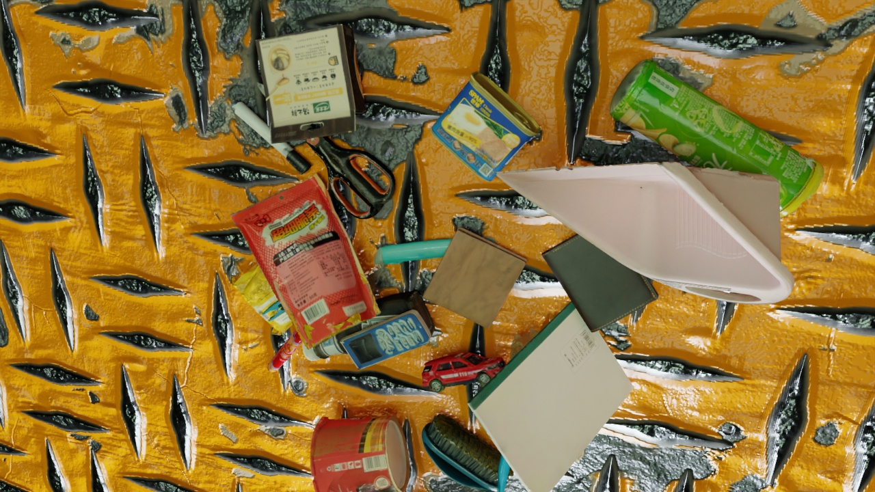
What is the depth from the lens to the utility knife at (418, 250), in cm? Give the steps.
Edges: (375, 256), (448, 247)
Real span parallel to the image plane ~ 9.7 cm
Span in pixels = sqrt((448 - 375)**2 + (256 - 247)**2) = 74 px
Focal length ~ 630 px
Depth = focal length * real span / span in pixels = 630 * 9.7 / 74 = 82.6 cm
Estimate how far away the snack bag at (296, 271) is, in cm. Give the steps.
Edges: (274, 194), (341, 331)
Real span parallel to the image plane ~ 20.0 cm
Span in pixels = sqrt((341 - 274)**2 + (331 - 194)**2) = 153 px
Depth = focal length * real span / span in pixels = 630 * 20.0 / 153 = 82.4 cm
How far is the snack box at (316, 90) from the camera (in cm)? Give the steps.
Edges: (302, 32), (319, 137)
Real span parallel to the image plane ~ 13.0 cm
Span in pixels = sqrt((319 - 302)**2 + (137 - 32)**2) = 106 px
Depth = focal length * real span / span in pixels = 630 * 13.0 / 106 = 77.3 cm
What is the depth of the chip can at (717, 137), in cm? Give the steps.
Edges: (622, 81), (810, 196)
Real span parallel to the image plane ~ 23.5 cm
Span in pixels = sqrt((810 - 622)**2 + (196 - 81)**2) = 220 px
Depth = focal length * real span / span in pixels = 630 * 23.5 / 220 = 67.3 cm
